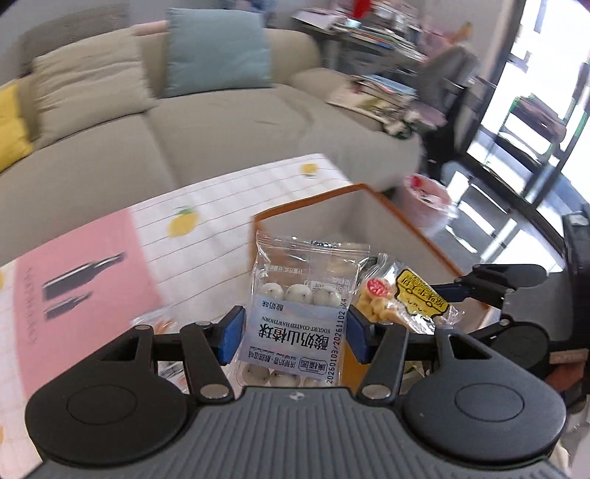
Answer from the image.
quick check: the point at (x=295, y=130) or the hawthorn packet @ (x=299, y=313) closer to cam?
The hawthorn packet @ (x=299, y=313).
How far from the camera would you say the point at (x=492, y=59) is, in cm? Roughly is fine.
131 centimeters.
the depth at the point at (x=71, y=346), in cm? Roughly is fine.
28 centimeters.
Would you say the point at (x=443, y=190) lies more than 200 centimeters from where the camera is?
No.
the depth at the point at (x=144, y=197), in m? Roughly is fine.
0.51 meters.
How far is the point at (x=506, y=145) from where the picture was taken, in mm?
1459 millimeters.
